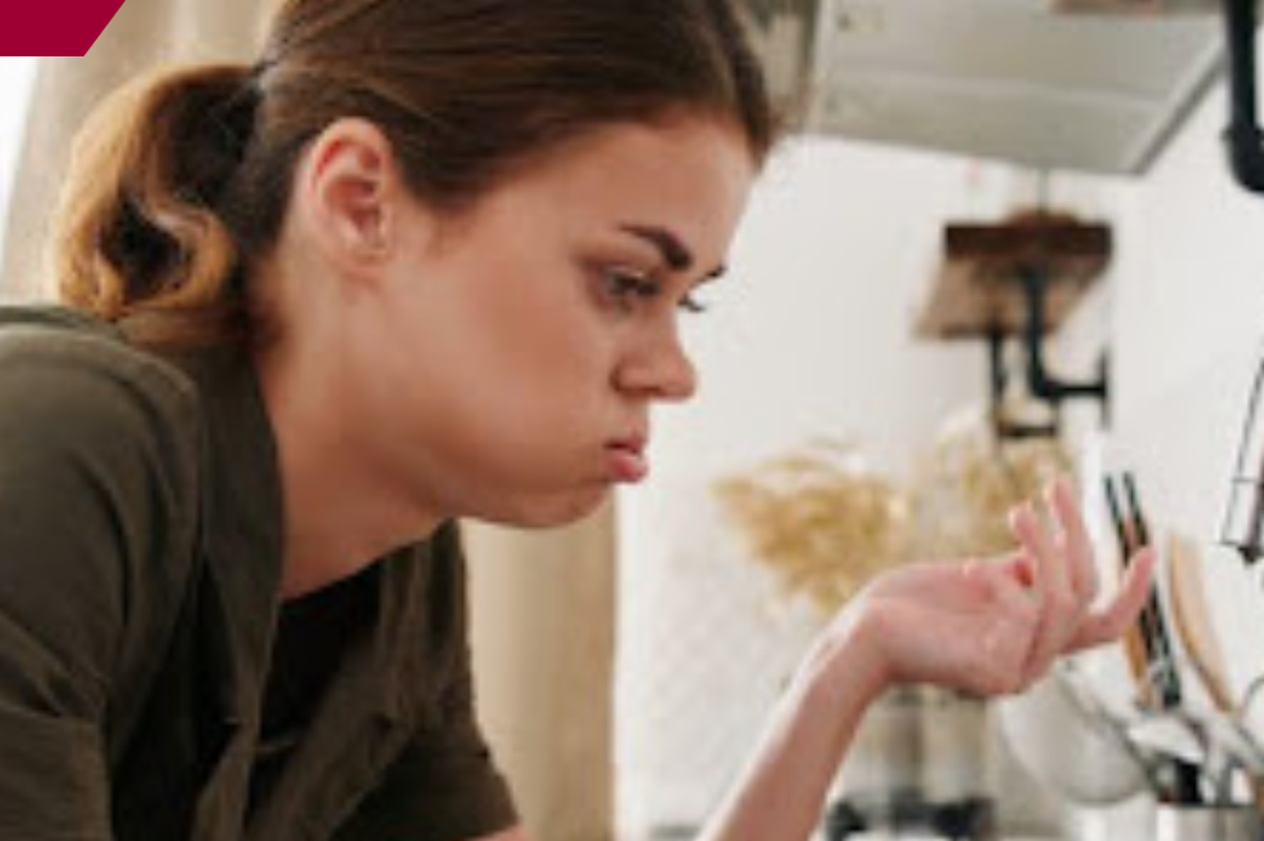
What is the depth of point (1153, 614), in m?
1.487
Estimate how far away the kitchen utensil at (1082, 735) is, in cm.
187.0
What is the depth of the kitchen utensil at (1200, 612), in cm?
162.5
